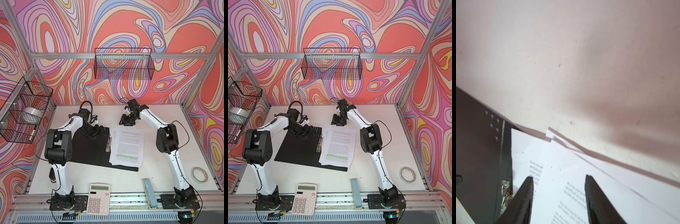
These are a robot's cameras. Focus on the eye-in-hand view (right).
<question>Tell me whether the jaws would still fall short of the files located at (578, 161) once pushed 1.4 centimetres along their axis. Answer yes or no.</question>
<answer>yes</answer>
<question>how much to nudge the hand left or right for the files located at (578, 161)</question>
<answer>Probably 0.023 metres right.</answer>
